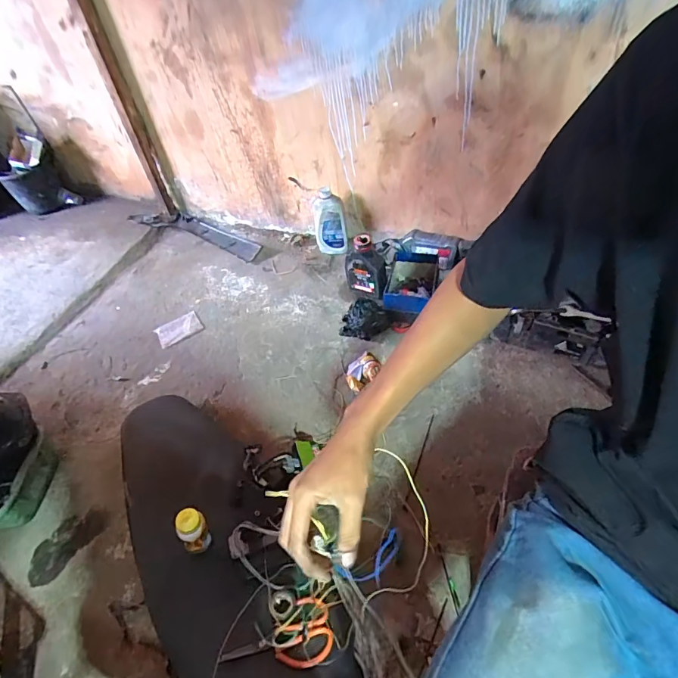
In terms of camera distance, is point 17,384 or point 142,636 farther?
point 17,384

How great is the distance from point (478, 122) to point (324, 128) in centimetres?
44.5

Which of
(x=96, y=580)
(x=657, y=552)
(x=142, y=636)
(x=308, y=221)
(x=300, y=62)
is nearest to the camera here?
(x=657, y=552)

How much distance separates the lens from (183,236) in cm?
171.7

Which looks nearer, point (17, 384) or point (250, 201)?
point (17, 384)

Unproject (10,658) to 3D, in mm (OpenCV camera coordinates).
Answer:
(-651, 634, 838)

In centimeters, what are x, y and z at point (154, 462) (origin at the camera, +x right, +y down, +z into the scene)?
(-42.2, 28.3, 96.7)

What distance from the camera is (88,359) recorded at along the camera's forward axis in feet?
4.50

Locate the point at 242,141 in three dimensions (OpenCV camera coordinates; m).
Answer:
(-0.326, -0.668, 1.424)

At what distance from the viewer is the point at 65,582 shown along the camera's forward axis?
91.5 centimetres

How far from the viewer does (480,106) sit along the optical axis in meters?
1.01

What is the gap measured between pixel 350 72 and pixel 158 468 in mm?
1049

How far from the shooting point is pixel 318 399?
113.3cm

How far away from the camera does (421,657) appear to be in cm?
77.3

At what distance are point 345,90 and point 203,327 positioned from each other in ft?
2.67

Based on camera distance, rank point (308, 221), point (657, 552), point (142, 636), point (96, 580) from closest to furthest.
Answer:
1. point (657, 552)
2. point (142, 636)
3. point (96, 580)
4. point (308, 221)

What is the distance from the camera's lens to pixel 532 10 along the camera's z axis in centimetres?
82.7

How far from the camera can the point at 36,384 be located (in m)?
1.30

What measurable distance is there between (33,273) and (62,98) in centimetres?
70.2

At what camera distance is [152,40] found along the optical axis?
4.325ft

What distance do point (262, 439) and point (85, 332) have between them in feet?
2.67

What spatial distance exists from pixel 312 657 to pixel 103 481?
0.70 metres

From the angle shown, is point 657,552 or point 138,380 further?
point 138,380
